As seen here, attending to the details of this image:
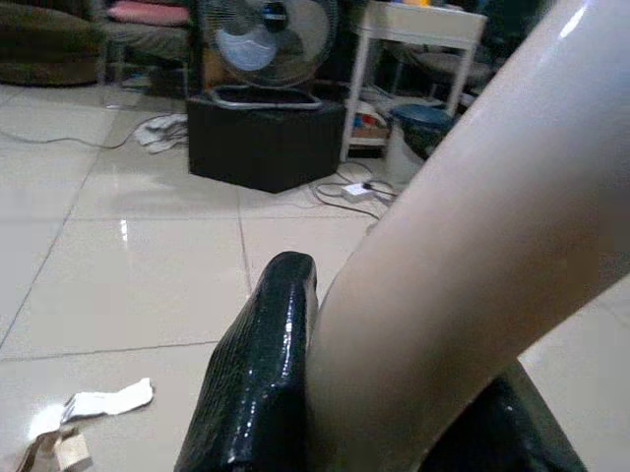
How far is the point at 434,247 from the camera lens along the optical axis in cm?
7.0

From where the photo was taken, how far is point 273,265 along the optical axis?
93 mm

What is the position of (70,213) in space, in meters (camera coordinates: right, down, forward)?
(-0.693, -0.053, 1.117)

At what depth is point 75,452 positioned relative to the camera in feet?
2.034

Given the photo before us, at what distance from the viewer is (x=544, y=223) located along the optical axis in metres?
0.063

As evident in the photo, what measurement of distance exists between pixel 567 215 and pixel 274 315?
0.161 feet

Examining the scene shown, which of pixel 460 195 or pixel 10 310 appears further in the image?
pixel 10 310

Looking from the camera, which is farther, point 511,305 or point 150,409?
point 150,409

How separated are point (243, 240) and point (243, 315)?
3.472ft

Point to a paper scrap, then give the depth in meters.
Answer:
(94, 404), 0.696 meters

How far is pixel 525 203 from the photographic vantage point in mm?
64

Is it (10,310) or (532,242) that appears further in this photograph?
(10,310)

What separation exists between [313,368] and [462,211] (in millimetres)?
36

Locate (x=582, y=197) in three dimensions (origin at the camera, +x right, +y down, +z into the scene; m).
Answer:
(0.041, -0.005, 0.061)

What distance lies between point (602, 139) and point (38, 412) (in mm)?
870

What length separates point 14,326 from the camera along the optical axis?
809mm

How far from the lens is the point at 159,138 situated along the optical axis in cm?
152.4

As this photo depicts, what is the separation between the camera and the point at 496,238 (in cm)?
6.5

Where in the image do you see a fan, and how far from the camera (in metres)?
(267,40), 1.175 metres
